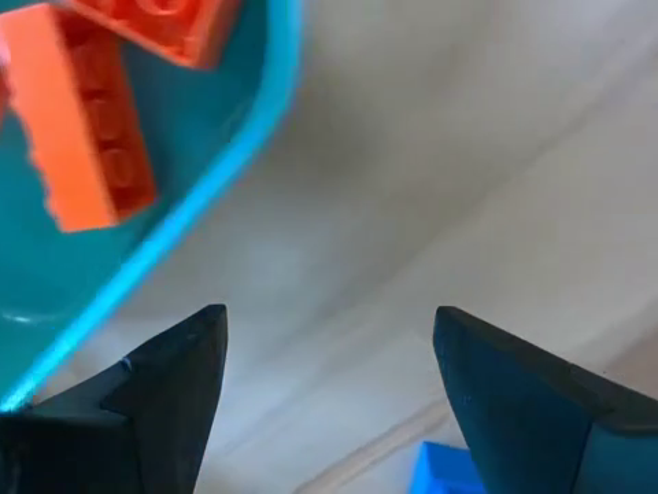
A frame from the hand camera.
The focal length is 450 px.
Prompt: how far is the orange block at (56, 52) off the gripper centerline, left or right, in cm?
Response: Left by 8.2 cm

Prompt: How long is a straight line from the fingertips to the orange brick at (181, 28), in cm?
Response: 9.9 cm

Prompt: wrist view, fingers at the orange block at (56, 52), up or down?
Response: Up

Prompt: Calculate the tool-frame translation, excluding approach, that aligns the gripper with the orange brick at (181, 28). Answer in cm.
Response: Left by 4.5 cm and up by 7.3 cm

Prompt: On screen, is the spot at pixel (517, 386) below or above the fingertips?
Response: Below

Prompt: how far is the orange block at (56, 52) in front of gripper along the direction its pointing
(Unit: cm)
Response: 4.5 cm

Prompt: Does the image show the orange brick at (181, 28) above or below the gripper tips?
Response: Above

